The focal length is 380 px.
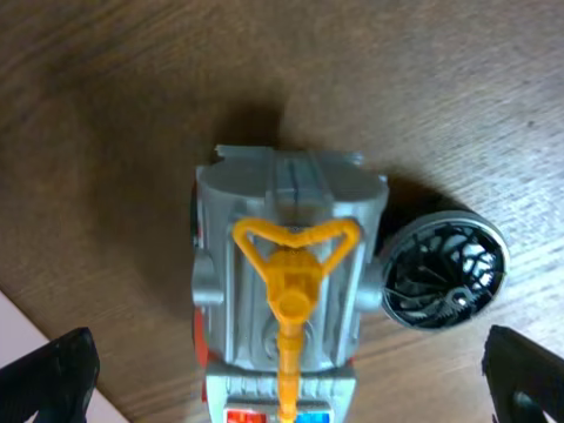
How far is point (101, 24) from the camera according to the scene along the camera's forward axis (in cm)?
12.8

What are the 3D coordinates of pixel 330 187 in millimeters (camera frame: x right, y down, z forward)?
(12, -6, 91)

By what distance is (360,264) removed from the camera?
87 mm

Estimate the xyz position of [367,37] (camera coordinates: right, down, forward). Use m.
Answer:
(0.030, -0.060, 0.131)

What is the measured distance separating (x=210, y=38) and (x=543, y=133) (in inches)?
5.11

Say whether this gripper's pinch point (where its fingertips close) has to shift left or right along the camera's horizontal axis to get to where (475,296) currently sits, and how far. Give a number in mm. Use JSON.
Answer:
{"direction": "right", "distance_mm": 73}

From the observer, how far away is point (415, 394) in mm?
199

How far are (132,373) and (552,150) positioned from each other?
0.699 ft

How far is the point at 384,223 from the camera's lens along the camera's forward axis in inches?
6.27

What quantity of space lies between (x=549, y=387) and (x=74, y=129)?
159 mm

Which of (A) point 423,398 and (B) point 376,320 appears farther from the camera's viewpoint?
(A) point 423,398

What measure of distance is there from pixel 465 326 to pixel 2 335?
207 mm

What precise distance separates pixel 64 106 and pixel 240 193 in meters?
0.094

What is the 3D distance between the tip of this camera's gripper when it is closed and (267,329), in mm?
7

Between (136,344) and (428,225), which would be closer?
(428,225)

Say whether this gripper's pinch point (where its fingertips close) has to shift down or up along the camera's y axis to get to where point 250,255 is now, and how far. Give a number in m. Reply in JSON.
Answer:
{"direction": "up", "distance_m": 0.025}

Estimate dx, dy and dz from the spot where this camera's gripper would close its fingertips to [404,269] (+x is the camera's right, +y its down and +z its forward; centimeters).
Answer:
(4.6, -1.3, 4.6)

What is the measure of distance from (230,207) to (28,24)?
106mm

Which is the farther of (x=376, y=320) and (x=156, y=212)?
(x=376, y=320)

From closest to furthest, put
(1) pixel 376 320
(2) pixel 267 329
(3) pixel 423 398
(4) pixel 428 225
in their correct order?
(2) pixel 267 329, (4) pixel 428 225, (1) pixel 376 320, (3) pixel 423 398

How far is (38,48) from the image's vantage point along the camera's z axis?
0.130 meters

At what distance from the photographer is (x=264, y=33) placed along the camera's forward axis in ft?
0.427

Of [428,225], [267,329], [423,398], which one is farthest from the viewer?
[423,398]

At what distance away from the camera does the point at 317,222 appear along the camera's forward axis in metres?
0.082

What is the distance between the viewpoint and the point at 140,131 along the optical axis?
14.2 centimetres

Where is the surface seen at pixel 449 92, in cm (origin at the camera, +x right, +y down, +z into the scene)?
(6.2, -4.4, 13.9)

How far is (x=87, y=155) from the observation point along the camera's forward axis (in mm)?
145
